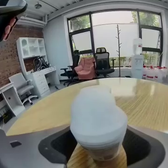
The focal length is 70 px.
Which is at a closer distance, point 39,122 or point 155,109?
point 155,109

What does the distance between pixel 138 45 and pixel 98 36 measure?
4.757 feet

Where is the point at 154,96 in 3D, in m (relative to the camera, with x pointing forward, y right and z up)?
(0.144, 0.209, -0.036)

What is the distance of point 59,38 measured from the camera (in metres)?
2.584

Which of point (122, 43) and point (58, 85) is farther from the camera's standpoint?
point (58, 85)

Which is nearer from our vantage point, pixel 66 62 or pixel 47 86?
pixel 47 86

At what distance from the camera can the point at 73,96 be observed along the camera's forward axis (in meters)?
0.253

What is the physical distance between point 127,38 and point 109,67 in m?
1.275

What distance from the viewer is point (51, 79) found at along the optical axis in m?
3.010

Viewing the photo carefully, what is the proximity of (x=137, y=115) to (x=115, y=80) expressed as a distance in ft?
0.695

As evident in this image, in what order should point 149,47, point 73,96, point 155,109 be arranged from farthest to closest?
point 149,47, point 73,96, point 155,109

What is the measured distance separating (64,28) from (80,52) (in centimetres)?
113.0

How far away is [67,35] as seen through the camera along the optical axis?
2579 millimetres

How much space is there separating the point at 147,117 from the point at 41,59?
2790 millimetres

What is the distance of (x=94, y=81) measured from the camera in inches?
13.59

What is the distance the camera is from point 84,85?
32.7 cm

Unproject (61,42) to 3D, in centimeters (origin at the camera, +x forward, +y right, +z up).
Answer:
(262.6, -92.0, 160.4)

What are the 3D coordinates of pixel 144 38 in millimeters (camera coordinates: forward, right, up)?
(1722, 2023, 1727)

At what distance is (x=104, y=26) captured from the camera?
2.124 meters

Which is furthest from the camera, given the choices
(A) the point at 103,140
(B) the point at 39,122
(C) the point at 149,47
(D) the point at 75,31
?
(D) the point at 75,31

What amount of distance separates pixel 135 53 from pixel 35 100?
10.594ft

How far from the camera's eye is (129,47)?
6.803 ft

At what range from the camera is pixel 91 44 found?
248.7 centimetres
